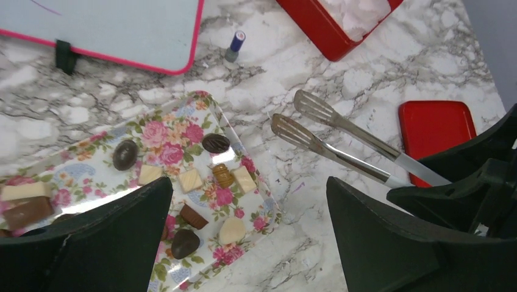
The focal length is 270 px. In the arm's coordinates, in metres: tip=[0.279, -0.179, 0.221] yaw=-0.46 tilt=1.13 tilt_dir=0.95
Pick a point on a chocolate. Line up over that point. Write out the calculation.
Chocolate: at (185, 241)
Spot straight below the gripper: (202, 199)
Error right in the picture ≈ -0.019 m
Error up in the picture ≈ -0.050 m
Picture right, in the arm's axes = (cos(yaw), sin(yaw)) = (cos(-0.46), sin(-0.46)) = (0.896, -0.444)
Picture up, in the arm's axes = (-sin(yaw), cos(yaw)) = (0.444, 0.896)
Move = error right * picture right + error up * picture up = -0.019 * (0.896, -0.444) + (-0.050) * (0.444, 0.896) = (-0.039, -0.036) m
Target = tip + move = (0.279, -0.179) + (-0.039, -0.036) = (0.240, -0.215) m
Distance to move = sqrt((-0.039)^2 + (-0.036)^2) = 0.053 m
Lined up before the move (within 0.02 m)? 0.053 >= 0.02, so no
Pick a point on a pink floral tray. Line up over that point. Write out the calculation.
Pink floral tray: at (167, 131)
Spot straight below the gripper: (202, 199)
Error right in the picture ≈ -0.048 m
Error up in the picture ≈ 0.086 m
Picture right, in the arm's axes = (cos(yaw), sin(yaw)) = (cos(-0.46), sin(-0.46)) = (0.896, -0.444)
Picture up, in the arm's axes = (-sin(yaw), cos(yaw)) = (0.444, 0.896)
Move = error right * picture right + error up * picture up = -0.048 * (0.896, -0.444) + 0.086 * (0.444, 0.896) = (-0.005, 0.098) m
Target = tip + move = (0.279, -0.179) + (-0.005, 0.098) = (0.274, -0.081) m
Distance to move = sqrt((-0.005)^2 + 0.098^2) = 0.098 m
Lined up before the move (within 0.02 m)? 0.098 >= 0.02, so no
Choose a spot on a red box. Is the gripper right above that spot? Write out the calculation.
Red box: at (307, 12)
Spot straight below the gripper: (202, 199)
Error right in the picture ≈ 0.145 m
Error up in the picture ≈ 0.286 m
Picture right, in the arm's axes = (cos(yaw), sin(yaw)) = (cos(-0.46), sin(-0.46)) = (0.896, -0.444)
Picture up, in the arm's axes = (-sin(yaw), cos(yaw)) = (0.444, 0.896)
Move = error right * picture right + error up * picture up = 0.145 * (0.896, -0.444) + 0.286 * (0.444, 0.896) = (0.257, 0.192) m
Target = tip + move = (0.279, -0.179) + (0.257, 0.192) = (0.536, 0.013) m
Distance to move = sqrt(0.257^2 + 0.192^2) = 0.321 m
Lined up (within 0.02 m)? 0.321 >= 0.02, so no
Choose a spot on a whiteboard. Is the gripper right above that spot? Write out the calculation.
Whiteboard: at (137, 33)
Spot straight below the gripper: (202, 199)
Error right in the picture ≈ -0.087 m
Error up in the picture ≈ 0.180 m
Picture right, in the arm's axes = (cos(yaw), sin(yaw)) = (cos(-0.46), sin(-0.46)) = (0.896, -0.444)
Picture up, in the arm's axes = (-sin(yaw), cos(yaw)) = (0.444, 0.896)
Move = error right * picture right + error up * picture up = -0.087 * (0.896, -0.444) + 0.180 * (0.444, 0.896) = (0.002, 0.200) m
Target = tip + move = (0.279, -0.179) + (0.002, 0.200) = (0.281, 0.021) m
Distance to move = sqrt(0.002^2 + 0.200^2) = 0.200 m
Lined up (within 0.02 m)? 0.200 >= 0.02, so no
